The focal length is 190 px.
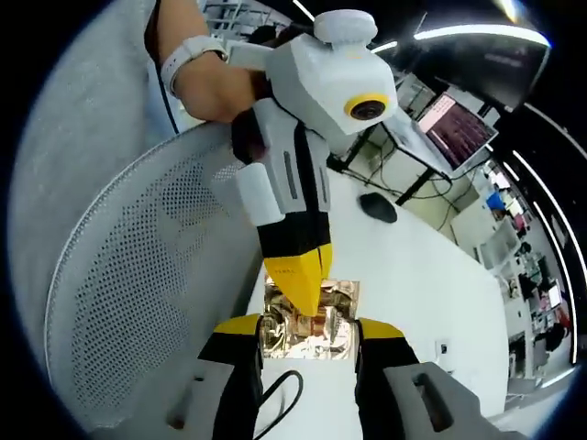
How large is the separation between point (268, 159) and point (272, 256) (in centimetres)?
4.9

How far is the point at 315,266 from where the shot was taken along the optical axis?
0.110m

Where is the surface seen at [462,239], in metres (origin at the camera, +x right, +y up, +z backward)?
(2.079, -0.130, -1.971)

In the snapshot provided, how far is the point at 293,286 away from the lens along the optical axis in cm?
10.1

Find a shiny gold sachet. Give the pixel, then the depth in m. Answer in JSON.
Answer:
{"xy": [310, 319], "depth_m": 0.117}

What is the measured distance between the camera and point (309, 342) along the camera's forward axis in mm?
113

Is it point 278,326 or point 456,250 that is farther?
point 456,250

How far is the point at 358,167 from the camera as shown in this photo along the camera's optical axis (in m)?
1.907

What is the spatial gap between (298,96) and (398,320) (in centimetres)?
33.0

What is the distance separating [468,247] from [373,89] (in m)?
2.659

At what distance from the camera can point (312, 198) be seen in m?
0.127

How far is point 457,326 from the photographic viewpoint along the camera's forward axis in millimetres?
322

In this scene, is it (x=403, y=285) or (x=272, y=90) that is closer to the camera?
(x=272, y=90)

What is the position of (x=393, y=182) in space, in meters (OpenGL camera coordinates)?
(0.913, 0.493, -1.846)

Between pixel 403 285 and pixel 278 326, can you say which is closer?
pixel 278 326

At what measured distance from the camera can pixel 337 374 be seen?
192 mm

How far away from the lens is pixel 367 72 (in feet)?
0.222

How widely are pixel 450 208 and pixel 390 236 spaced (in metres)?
3.405
